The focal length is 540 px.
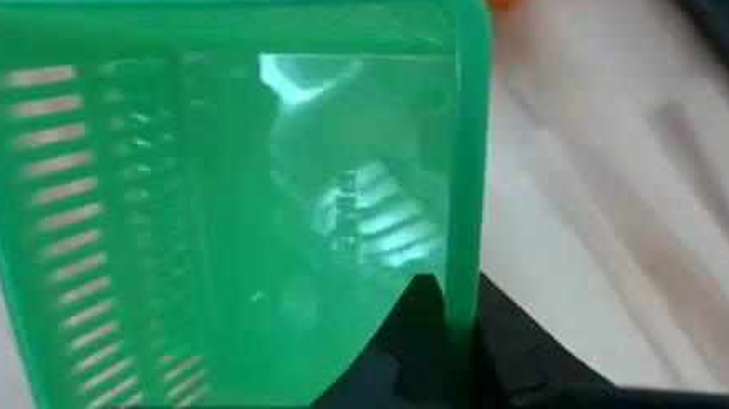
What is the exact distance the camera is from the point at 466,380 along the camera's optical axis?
80 millimetres

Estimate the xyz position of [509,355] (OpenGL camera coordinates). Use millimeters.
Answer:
(19, -20, -70)

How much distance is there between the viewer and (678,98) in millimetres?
304

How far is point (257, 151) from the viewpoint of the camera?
0.18 m

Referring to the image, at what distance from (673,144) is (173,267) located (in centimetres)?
27.5

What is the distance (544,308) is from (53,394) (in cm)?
24.4

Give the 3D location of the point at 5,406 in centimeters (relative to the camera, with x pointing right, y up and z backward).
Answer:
(-23.3, -13.1, -35.0)

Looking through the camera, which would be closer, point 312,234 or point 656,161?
point 312,234

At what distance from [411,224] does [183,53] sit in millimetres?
93

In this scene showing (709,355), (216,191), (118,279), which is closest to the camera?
(118,279)

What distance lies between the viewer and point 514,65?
1.058 feet

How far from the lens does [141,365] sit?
0.563 ft

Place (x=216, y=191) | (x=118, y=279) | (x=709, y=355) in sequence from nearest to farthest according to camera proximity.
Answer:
(x=118, y=279), (x=216, y=191), (x=709, y=355)

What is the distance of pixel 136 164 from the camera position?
0.539 ft

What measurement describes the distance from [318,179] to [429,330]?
112 millimetres

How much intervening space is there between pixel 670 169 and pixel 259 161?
0.24 meters

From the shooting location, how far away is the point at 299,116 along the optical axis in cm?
17.8

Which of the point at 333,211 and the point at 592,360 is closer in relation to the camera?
the point at 333,211

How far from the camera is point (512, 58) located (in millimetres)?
323

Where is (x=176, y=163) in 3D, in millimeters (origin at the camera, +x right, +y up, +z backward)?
(-62, 14, -177)

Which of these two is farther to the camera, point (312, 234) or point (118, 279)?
point (312, 234)

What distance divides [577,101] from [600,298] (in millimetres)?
115

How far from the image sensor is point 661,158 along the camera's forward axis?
0.30 metres
